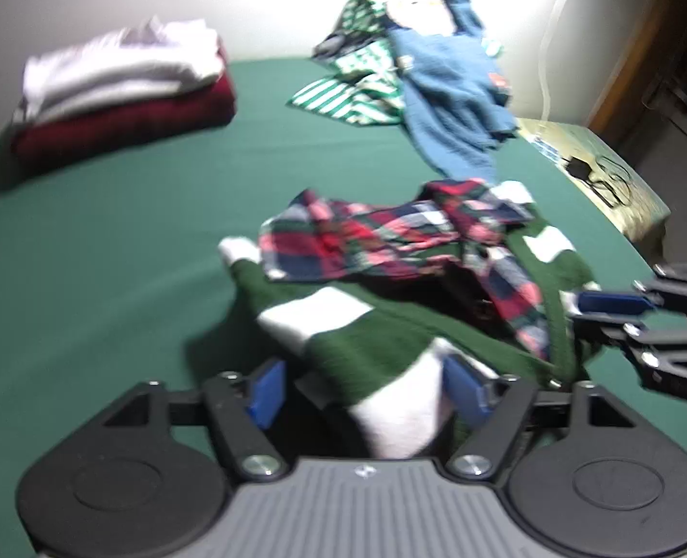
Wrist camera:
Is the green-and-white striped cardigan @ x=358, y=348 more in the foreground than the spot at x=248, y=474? no
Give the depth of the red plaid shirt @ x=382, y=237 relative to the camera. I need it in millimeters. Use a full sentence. The red plaid shirt @ x=382, y=237 has a depth from the camera of 209 mm.
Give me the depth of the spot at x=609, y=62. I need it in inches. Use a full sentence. From the viewpoint of this photo, the spot at x=609, y=62 is 33.7 in away.
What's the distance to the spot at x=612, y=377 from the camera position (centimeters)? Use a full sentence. The spot at x=612, y=377 appears at a camera distance of 23.7 cm.
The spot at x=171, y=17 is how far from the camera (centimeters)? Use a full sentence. Seen from the camera, the spot at x=171, y=17 lies at a depth of 38.5 cm.
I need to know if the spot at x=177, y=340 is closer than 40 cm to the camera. yes
